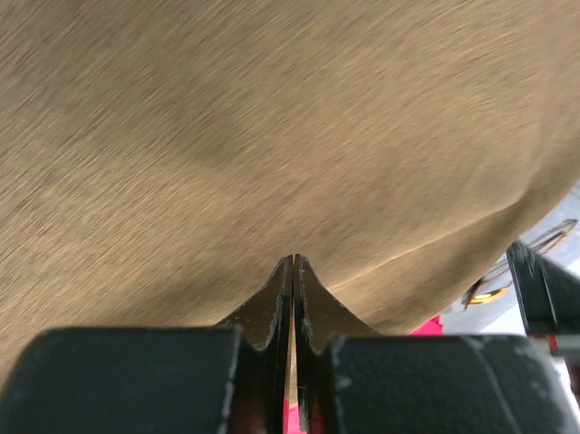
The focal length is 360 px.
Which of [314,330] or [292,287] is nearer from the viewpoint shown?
[314,330]

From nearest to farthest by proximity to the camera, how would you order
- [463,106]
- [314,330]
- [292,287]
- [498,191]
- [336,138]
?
[314,330], [292,287], [336,138], [463,106], [498,191]

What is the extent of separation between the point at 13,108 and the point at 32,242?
2.10 inches

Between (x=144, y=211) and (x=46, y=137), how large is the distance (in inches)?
1.77

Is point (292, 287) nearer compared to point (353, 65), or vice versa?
point (292, 287)

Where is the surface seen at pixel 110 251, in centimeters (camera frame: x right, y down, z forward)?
(-7.5, 1.4, 15.1)

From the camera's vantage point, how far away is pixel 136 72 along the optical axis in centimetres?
10.8

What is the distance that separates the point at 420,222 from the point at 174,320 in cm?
17.1

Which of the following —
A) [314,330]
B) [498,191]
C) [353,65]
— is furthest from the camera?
[498,191]

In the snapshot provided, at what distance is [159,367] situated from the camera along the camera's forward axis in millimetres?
32

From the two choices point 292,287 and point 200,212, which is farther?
point 200,212

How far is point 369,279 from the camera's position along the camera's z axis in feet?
1.003

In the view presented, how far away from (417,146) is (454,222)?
98mm

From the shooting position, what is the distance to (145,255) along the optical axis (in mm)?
162

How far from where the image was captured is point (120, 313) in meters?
0.180

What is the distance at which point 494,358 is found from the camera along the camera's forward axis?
0.106 ft

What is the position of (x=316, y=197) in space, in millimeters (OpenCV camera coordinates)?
(14, -10, 189)

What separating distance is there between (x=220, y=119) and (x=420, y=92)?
0.101 metres

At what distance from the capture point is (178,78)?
115mm

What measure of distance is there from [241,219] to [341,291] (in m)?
0.152

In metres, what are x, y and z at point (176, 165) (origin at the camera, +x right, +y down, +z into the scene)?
(-0.043, -0.020, 0.137)

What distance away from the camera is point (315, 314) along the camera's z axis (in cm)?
8.7

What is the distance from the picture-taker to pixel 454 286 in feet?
1.133
